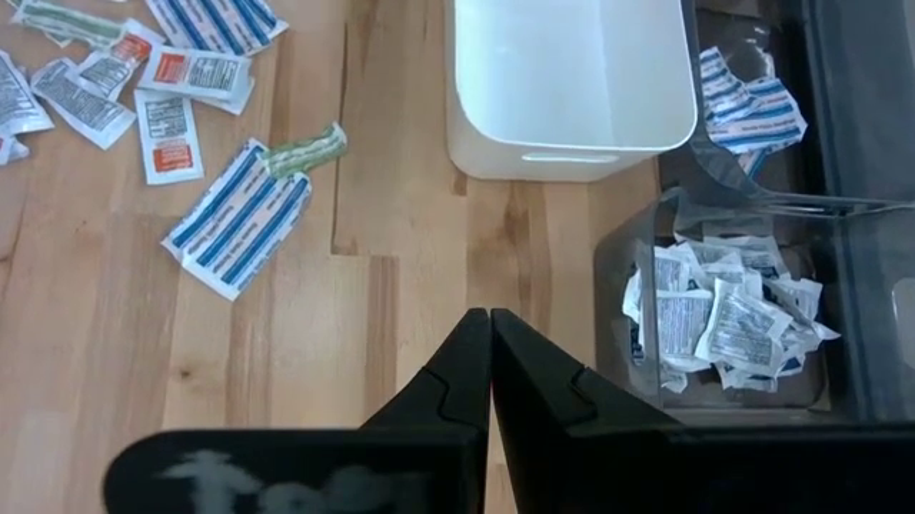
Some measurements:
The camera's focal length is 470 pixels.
Q: How wide is the blue-striped packet at (223, 242) from the gripper's point of view? Measure in mm. Digits only.
A: 76
Q: need distance the white packet at (100, 119) to the blue-striped packet at (223, 242)
Measure in mm. Digits only.
A: 106
